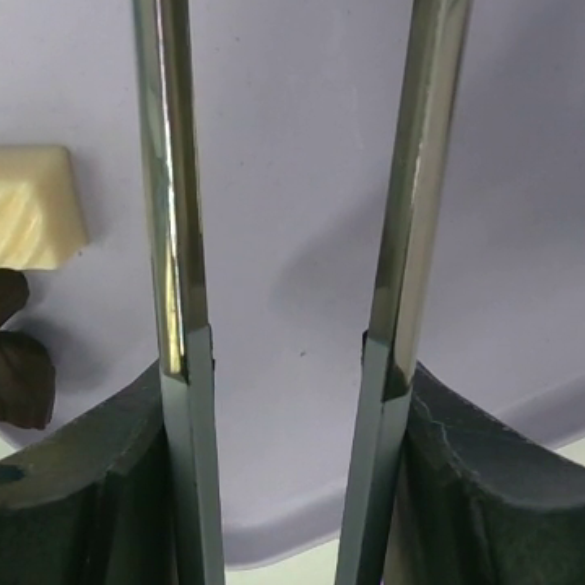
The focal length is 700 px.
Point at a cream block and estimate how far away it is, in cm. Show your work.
Position in the image: (7, 182)
Opposite edges: (14, 147), (14, 268)
Apparent size = 268 - 147 = 121 px
True size ≈ 2.8 cm
Depth = focal length × true size / apparent size = 700 × 2.8 / 121 = 16.2 cm
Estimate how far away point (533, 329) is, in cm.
17.6
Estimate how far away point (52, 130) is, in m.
0.16
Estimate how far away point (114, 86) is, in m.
0.15
